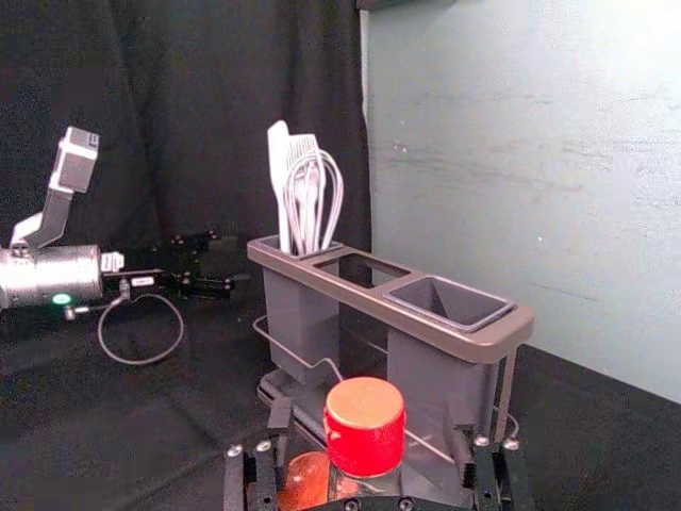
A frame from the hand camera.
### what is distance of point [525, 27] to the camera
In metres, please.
~0.691 metres

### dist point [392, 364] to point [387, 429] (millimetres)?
~131 millimetres

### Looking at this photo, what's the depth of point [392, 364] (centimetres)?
~27.3 centimetres

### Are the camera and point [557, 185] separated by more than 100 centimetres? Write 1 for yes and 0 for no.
0

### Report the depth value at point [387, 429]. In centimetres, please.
~14.4 centimetres

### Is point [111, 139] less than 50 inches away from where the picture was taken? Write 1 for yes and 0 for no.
1

